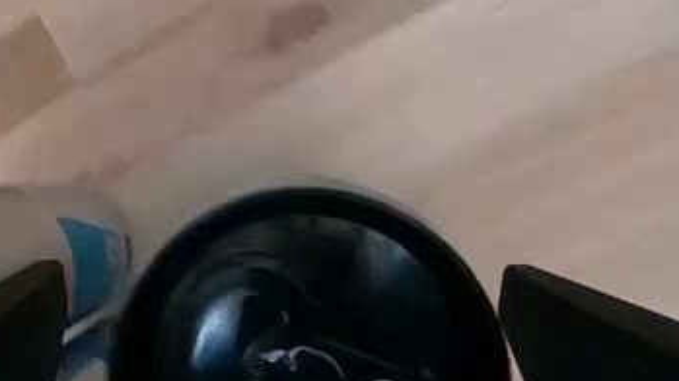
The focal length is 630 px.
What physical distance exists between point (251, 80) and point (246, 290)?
0.205m

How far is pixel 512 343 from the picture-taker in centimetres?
11.0

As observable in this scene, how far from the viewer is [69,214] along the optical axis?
0.188 meters

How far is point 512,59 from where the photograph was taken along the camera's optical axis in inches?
9.69

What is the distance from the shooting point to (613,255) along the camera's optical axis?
0.821 ft

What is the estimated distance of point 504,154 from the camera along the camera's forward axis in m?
0.247

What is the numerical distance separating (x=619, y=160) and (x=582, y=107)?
0.023 metres

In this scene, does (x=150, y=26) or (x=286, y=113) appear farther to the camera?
(x=150, y=26)

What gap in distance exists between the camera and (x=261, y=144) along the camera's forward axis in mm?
241

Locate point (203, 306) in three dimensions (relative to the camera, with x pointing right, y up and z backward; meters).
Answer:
(-0.020, -0.017, -0.090)

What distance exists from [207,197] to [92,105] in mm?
86

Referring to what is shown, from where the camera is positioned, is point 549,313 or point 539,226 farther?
point 539,226

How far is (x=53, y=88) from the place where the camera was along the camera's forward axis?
0.909 ft

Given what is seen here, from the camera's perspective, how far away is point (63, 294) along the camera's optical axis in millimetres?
97

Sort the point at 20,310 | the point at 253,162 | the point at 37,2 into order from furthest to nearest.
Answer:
the point at 37,2, the point at 253,162, the point at 20,310

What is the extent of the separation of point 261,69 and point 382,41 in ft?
0.214

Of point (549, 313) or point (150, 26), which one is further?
point (150, 26)

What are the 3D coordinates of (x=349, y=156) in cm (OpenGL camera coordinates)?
(0.3, 1.3, -24.3)

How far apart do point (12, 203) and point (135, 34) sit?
14.2 centimetres

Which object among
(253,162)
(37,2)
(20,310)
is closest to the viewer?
(20,310)

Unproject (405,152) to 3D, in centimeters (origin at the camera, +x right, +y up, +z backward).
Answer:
(2.4, 1.4, -24.5)

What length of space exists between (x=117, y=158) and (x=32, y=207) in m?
0.115

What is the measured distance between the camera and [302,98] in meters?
0.241
